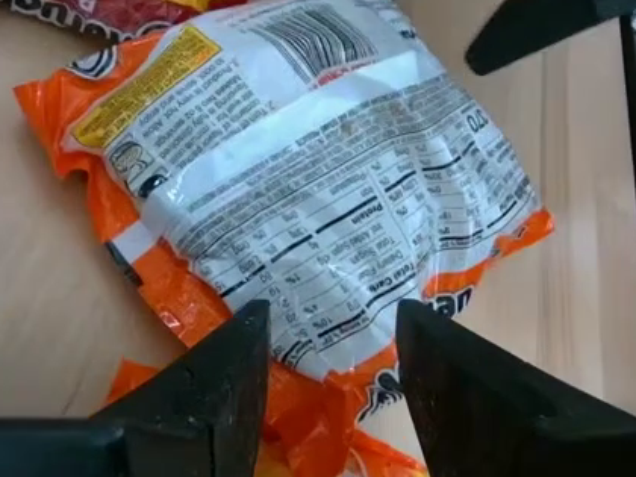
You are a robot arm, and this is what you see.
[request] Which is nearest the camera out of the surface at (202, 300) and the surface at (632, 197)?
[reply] surface at (202, 300)
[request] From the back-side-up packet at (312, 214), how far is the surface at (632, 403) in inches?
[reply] 7.8
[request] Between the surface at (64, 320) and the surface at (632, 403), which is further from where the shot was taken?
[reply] surface at (632, 403)
